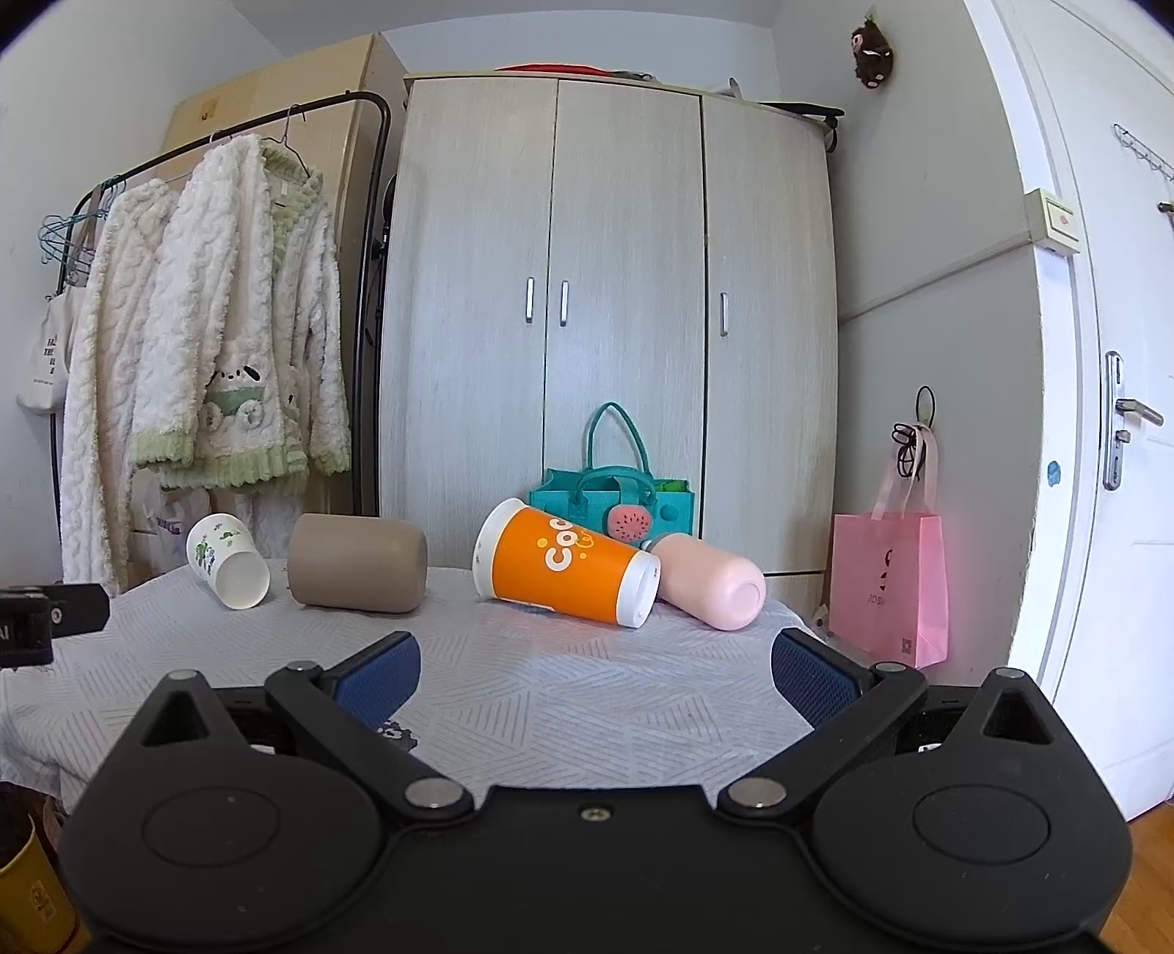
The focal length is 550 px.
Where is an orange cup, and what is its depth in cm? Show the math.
Location: (532, 558)
Opposite edges: (476, 542), (659, 582)
Apparent span = sqrt((659 - 476)^2 + (582 - 542)^2) = 187 px
True span ≈ 14.8 cm
Depth = focal length * true span / apparent span = 550 * 14.8 / 187 = 43.5 cm
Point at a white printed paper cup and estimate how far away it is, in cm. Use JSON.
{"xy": [221, 551], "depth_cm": 37.0}
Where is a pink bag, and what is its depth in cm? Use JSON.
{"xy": [890, 607], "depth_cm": 87.0}
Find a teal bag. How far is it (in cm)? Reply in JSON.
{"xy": [580, 498], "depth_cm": 95.4}
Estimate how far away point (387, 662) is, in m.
0.110
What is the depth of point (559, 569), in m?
0.413
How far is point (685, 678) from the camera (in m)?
0.330
